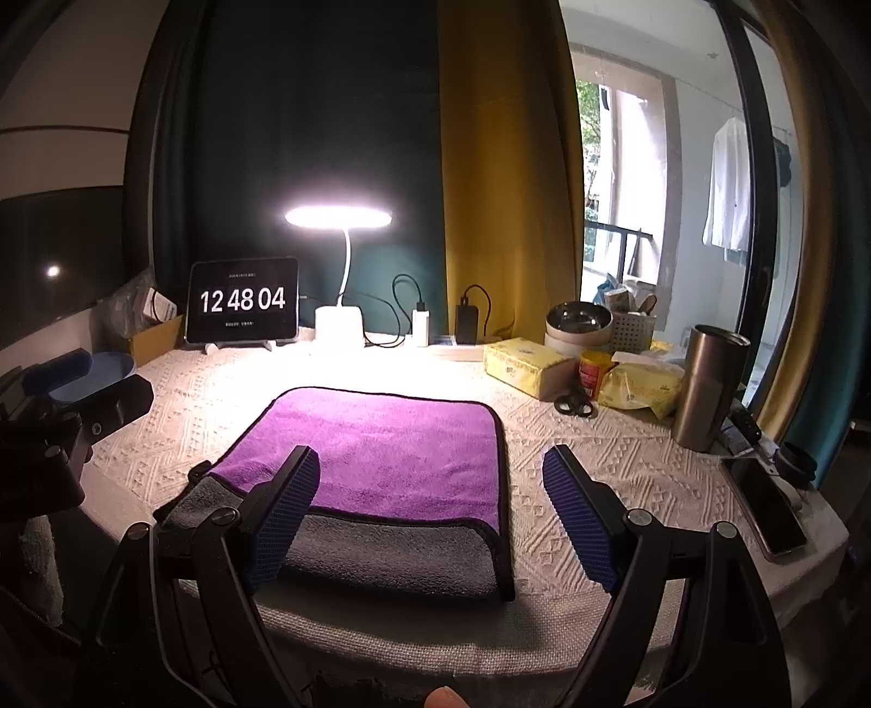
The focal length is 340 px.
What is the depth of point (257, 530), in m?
0.066
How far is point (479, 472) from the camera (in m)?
0.320
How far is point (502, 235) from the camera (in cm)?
58.7
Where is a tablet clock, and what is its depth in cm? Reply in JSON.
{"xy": [243, 300], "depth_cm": 60.8}
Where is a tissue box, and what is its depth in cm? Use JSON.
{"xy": [531, 367], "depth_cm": 47.1}
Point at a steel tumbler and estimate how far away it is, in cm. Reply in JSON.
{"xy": [718, 352], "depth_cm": 28.8}
